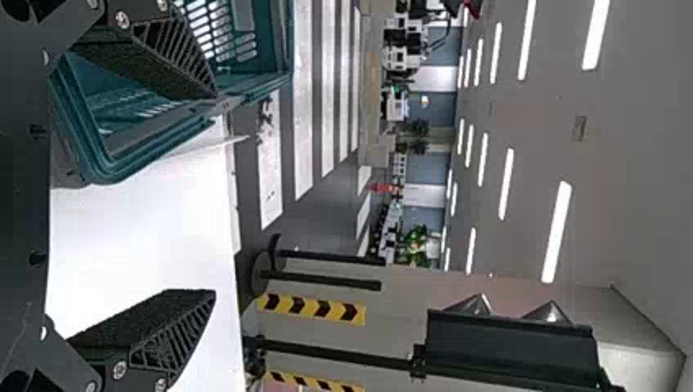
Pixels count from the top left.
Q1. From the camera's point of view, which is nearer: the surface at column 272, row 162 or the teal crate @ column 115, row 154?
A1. The teal crate @ column 115, row 154

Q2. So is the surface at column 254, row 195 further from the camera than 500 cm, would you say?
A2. No

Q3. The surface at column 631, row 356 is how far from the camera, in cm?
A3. Approximately 212.7 cm

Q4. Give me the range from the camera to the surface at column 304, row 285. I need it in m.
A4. Approximately 2.694 m

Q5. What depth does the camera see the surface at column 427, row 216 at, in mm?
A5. Approximately 14368 mm

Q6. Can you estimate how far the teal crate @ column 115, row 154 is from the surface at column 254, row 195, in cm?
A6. Approximately 226.7 cm

